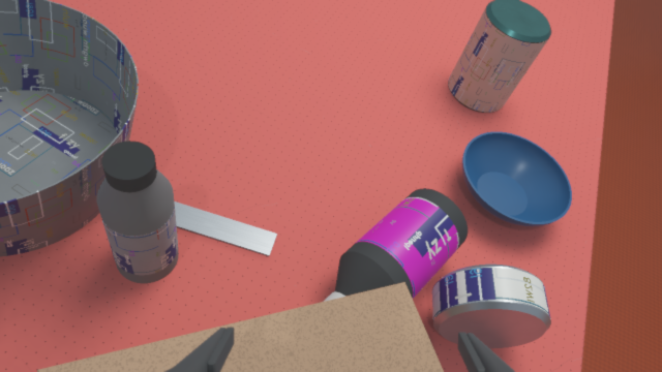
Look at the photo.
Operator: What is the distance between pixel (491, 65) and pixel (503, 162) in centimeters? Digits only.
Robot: 10.6
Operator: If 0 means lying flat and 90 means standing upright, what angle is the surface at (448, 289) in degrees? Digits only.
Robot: 68
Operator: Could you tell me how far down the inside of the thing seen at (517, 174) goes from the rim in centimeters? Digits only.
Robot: 3.2
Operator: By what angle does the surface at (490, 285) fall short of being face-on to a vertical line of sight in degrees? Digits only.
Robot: 24
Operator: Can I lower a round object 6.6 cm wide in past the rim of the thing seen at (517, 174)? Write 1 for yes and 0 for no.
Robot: 1
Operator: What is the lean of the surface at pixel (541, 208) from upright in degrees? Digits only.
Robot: 49
